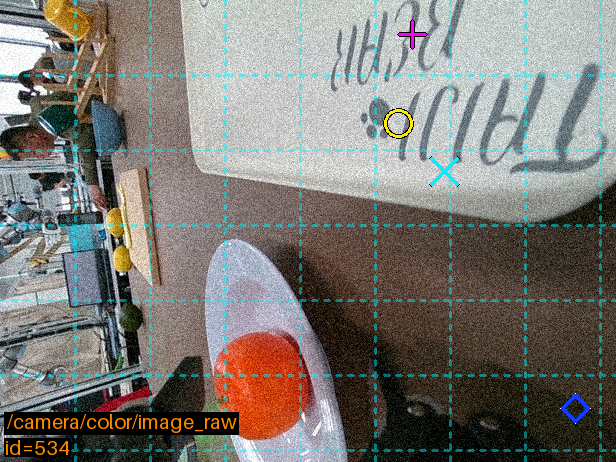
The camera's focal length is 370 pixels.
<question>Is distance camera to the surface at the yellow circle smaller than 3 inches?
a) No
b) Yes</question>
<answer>a)</answer>
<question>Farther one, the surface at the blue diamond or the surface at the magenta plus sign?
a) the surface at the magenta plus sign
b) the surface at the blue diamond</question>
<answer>a)</answer>
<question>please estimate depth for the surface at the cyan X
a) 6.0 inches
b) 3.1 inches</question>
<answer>a)</answer>
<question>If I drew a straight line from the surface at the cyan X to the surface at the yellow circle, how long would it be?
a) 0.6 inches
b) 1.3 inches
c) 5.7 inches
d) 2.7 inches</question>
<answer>b)</answer>
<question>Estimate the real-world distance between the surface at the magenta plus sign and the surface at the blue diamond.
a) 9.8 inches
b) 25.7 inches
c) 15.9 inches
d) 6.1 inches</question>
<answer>d)</answer>
